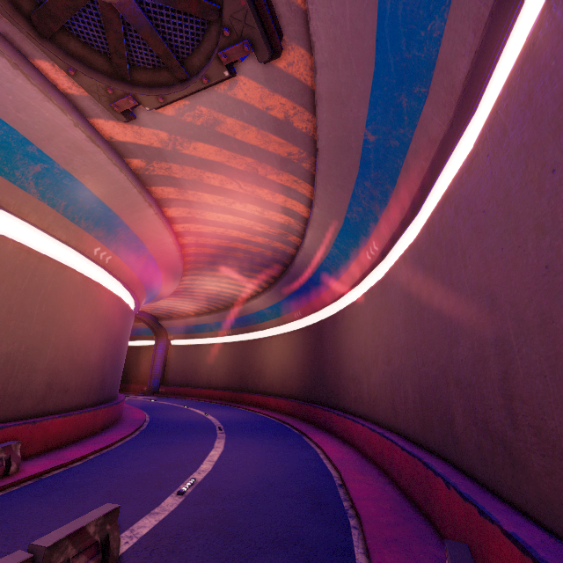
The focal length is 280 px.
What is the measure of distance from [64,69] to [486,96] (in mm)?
10224

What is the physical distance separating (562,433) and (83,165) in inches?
577

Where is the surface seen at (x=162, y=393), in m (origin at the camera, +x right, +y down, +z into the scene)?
(-18.45, 17.36, 43.56)

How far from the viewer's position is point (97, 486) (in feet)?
27.7

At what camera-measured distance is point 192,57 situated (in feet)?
25.4

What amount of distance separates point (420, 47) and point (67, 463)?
16070 millimetres

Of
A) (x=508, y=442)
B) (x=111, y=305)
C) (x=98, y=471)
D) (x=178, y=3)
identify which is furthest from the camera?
(x=111, y=305)

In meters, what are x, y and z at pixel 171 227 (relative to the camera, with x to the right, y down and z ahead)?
(-6.50, -3.21, 16.70)

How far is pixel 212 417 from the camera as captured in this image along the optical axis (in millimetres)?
23016

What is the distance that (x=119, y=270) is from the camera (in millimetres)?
16312

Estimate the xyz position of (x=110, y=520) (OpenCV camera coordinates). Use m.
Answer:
(-3.13, 4.37, 5.15)

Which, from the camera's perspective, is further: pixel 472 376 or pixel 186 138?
pixel 186 138

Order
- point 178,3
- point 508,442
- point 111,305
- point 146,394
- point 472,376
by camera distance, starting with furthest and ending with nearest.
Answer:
point 146,394 → point 111,305 → point 178,3 → point 472,376 → point 508,442

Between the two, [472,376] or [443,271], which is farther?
[443,271]

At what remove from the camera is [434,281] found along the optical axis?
7.77 m

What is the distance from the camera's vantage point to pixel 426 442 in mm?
8266

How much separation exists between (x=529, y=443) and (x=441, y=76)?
6693mm

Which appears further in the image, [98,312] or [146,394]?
[146,394]

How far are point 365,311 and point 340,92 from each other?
10245mm

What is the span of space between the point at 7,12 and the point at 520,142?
10.8 metres

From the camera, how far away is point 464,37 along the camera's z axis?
4.75 m

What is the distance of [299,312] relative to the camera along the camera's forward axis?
25.9 meters

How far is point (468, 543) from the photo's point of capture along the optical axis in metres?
4.91
